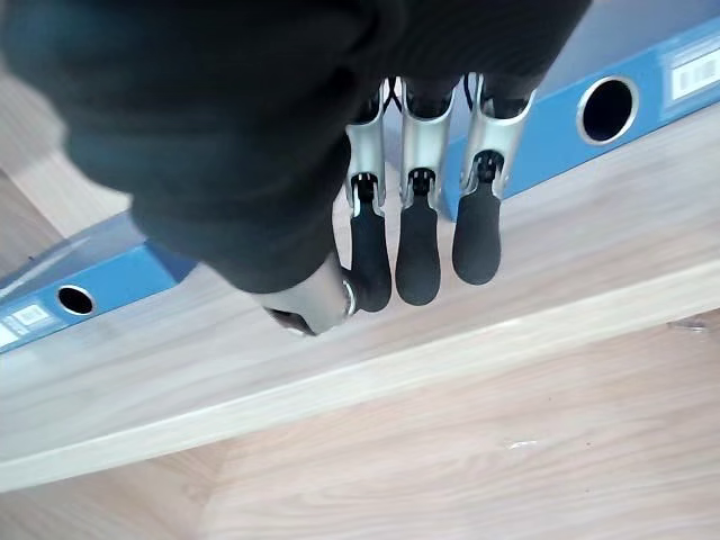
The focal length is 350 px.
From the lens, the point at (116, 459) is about 16.4 centimetres away.
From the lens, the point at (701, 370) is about 30.4 centimetres away.
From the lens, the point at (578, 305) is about 11.8 centimetres away.
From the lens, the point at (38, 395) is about 22.3 centimetres away.
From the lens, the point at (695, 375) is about 30.3 centimetres away.
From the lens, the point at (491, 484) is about 32.0 centimetres away.
